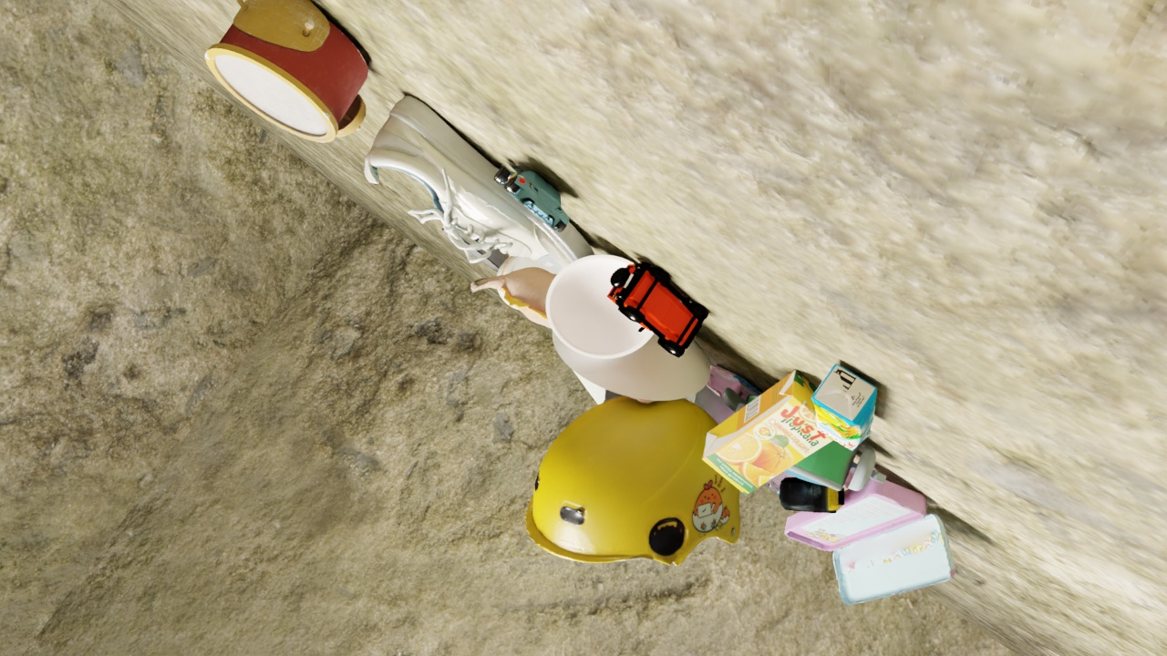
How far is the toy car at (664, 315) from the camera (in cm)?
76.3
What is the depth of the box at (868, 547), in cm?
99.9
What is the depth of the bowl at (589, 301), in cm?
81.7
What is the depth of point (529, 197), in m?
0.700
